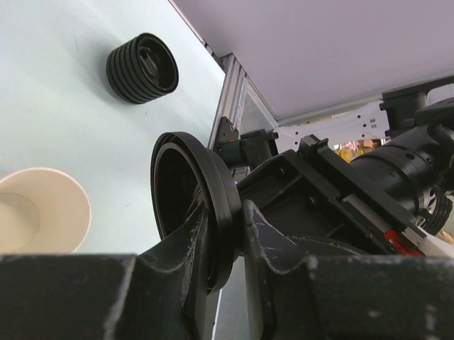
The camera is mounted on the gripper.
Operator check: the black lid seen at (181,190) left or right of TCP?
left

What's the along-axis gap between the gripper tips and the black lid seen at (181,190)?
roughly 1.5 inches

